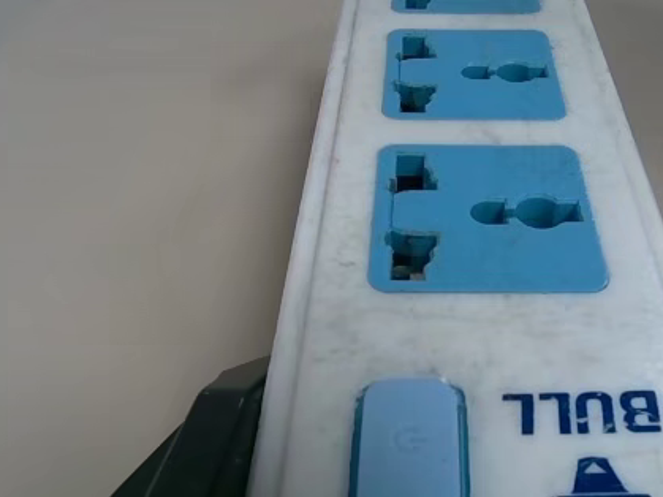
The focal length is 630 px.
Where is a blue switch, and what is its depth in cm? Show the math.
Position in the image: (407, 462)
Endpoints: (352, 465), (465, 465)
Size in pixels = 465 − 352 = 113 px
Real size ≈ 1.2 cm
Depth = focal length × real size ÷ size in pixels = 630 × 1.2 ÷ 113 = 6.7 cm
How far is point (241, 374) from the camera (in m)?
0.08
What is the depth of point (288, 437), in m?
0.07
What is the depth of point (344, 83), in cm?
11.6
